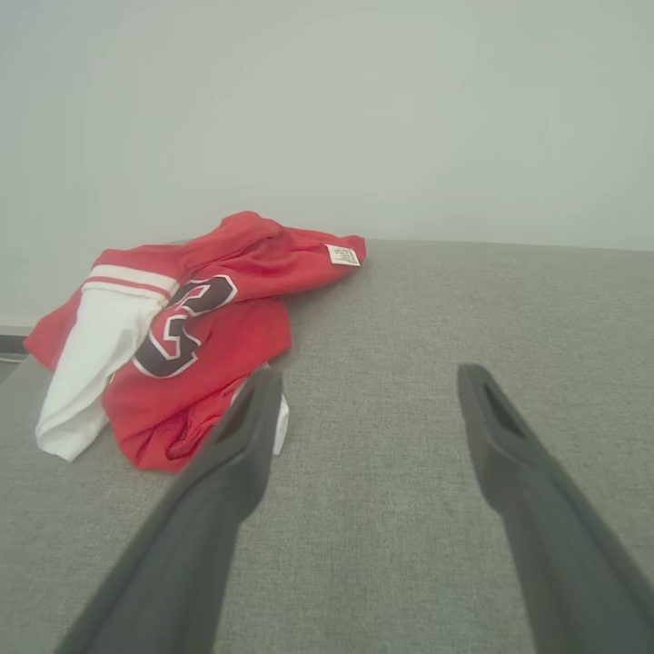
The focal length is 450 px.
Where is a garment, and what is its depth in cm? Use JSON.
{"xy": [170, 325], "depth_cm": 26.3}
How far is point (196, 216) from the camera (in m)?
0.72
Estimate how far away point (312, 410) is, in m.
0.29
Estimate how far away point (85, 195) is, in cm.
70.9
